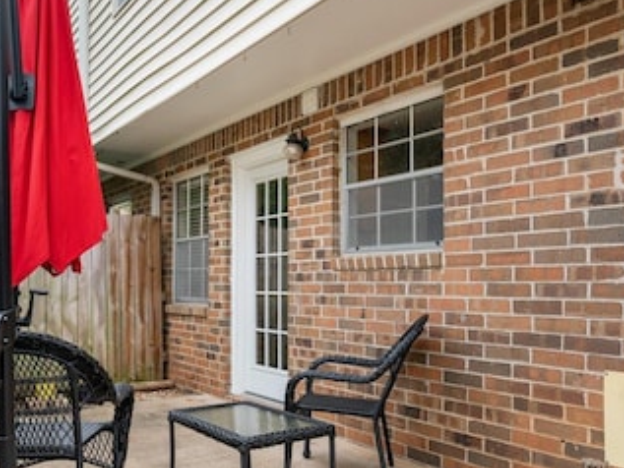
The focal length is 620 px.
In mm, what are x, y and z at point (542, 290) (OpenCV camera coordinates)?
(1092, 282, 3110)

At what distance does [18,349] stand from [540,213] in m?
2.45

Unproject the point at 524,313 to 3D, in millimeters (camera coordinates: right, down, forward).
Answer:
(1034, 405, 3168)

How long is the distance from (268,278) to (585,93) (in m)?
2.90

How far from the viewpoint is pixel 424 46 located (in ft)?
12.5

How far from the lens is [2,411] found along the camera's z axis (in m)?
1.56

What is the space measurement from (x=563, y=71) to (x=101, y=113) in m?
4.47

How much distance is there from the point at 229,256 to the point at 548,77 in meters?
3.12

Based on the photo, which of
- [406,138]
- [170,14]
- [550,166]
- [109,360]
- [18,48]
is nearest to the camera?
[18,48]

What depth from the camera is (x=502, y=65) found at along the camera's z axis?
11.1 feet

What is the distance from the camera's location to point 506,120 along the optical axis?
334 centimetres

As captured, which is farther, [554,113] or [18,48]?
[554,113]

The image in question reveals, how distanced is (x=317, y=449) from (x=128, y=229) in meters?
3.41

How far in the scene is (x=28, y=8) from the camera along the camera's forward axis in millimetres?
1779

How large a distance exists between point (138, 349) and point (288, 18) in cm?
383

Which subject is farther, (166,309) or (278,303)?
(166,309)

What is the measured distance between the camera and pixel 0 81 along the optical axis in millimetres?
1607

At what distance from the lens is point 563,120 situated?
310cm

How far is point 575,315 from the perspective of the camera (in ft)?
9.75

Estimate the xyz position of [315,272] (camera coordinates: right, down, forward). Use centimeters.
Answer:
(1, 29, 450)

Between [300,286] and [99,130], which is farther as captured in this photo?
[99,130]

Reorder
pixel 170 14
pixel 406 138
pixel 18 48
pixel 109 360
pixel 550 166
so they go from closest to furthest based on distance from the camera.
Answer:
pixel 18 48
pixel 550 166
pixel 406 138
pixel 170 14
pixel 109 360

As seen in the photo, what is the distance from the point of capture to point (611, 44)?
2961mm
